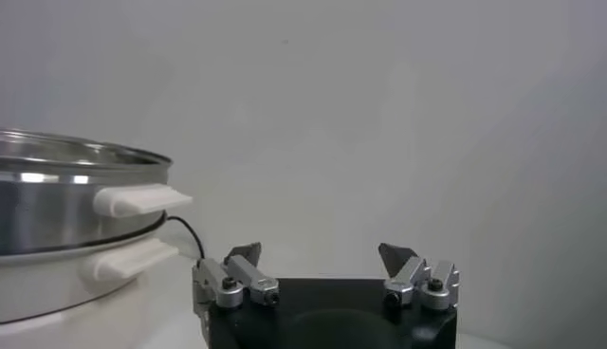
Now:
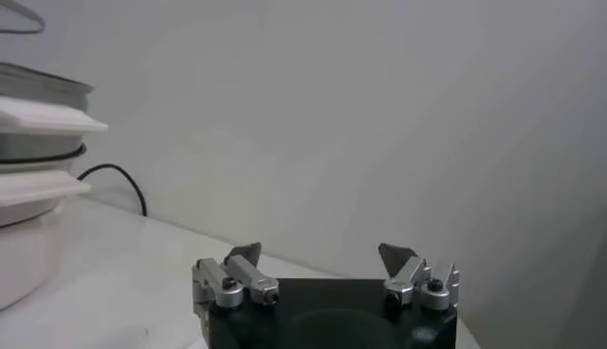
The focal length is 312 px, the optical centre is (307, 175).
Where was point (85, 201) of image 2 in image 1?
hidden
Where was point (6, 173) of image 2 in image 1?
[119, 247]
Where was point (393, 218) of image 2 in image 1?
[441, 256]
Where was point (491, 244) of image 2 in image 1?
[546, 279]
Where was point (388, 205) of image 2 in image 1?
[435, 243]
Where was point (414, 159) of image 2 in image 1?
[458, 198]
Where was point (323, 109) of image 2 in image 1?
[365, 155]
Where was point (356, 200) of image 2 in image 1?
[402, 240]
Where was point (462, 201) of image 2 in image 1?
[510, 237]
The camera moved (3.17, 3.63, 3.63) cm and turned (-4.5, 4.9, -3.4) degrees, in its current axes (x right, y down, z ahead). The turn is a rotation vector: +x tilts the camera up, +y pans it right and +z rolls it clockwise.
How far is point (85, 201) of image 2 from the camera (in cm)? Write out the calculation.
Same point in image 1: hidden, so can't triangulate
Depth ≈ 59.3 cm
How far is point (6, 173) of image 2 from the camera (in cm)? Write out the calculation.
Same point in image 1: (119, 247)
Lens distortion: small
Corrected for the turn = (119, 247) rotated by (4.5, -4.9, 3.4) degrees = (80, 213)
Shift in x = 80 - 6 = 74 px
Pixels from centre = 80 - 307 = -227 px
Depth = (focal length · move right - pixels from centre · move ahead) / shift = (312 · 3.17 - (-227) · 3.63) / 74 = (989.04 - (-824.01)) / 74 = 1813.05 / 74 = 24.5 cm
